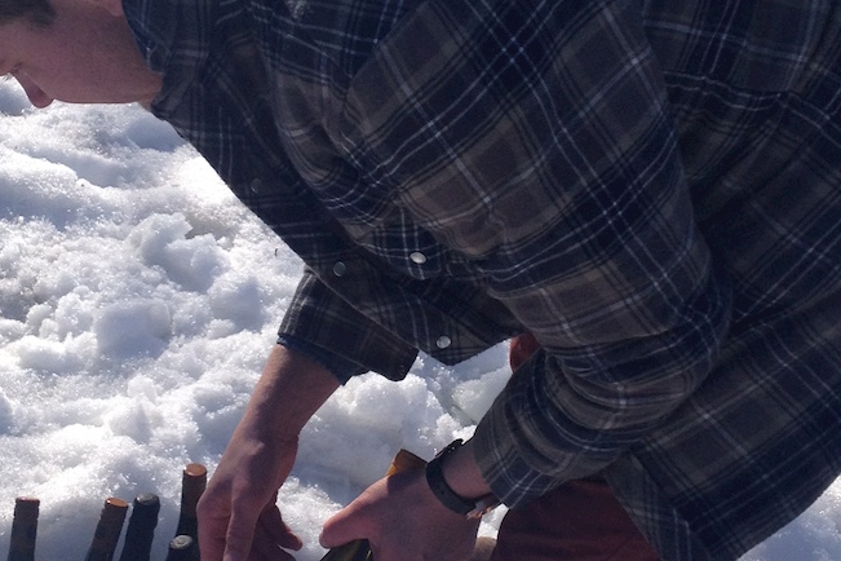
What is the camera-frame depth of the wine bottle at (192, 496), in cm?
284.6
